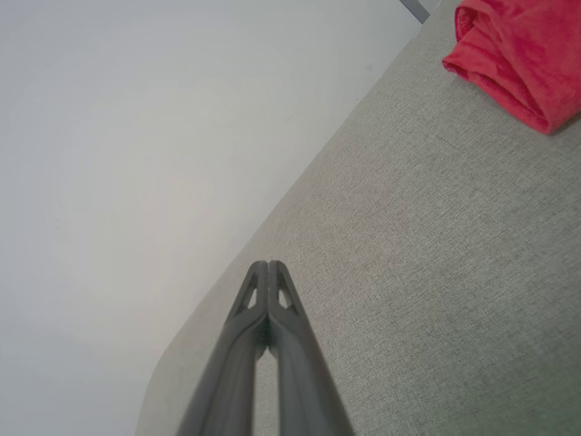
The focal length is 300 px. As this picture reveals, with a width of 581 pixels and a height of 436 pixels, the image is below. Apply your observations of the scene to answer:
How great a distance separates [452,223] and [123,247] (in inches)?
26.67

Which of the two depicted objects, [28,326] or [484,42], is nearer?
[484,42]

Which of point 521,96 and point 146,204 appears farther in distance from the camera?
point 146,204

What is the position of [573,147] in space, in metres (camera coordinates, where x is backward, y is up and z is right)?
(-0.156, 0.035, 0.141)

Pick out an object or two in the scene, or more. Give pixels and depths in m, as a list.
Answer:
- garment [544,54]: 0.172 m

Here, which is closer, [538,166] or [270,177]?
[538,166]

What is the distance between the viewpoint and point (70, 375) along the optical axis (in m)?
0.813

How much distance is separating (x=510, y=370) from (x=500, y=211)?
81 mm

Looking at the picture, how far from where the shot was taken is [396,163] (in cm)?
25.8

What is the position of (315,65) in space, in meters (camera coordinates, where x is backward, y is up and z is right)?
(-0.545, 0.276, 0.045)

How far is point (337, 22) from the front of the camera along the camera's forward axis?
1.671 feet

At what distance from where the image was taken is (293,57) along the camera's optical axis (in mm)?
534

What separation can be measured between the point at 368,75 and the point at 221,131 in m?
0.295

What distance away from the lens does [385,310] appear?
20.3 cm

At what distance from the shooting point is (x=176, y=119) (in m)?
0.563

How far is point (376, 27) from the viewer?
52.1 centimetres

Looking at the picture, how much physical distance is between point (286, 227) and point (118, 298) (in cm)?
54.2

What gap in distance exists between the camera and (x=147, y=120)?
1.822ft
